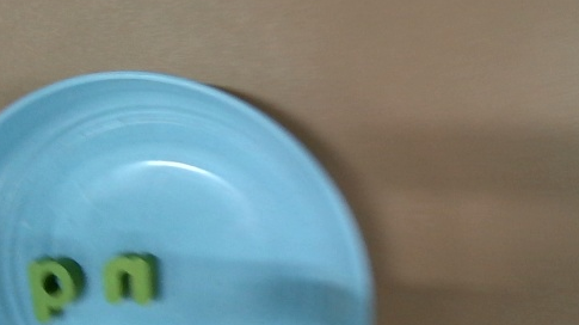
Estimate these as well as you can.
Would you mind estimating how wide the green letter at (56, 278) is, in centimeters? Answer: I'd estimate 2.4 cm.
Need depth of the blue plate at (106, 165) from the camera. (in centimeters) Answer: Looks like 21.6 cm.
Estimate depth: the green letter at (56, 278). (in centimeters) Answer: Roughly 22.8 cm.
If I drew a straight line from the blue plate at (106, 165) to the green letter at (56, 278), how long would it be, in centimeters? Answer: They're about 6.5 cm apart.
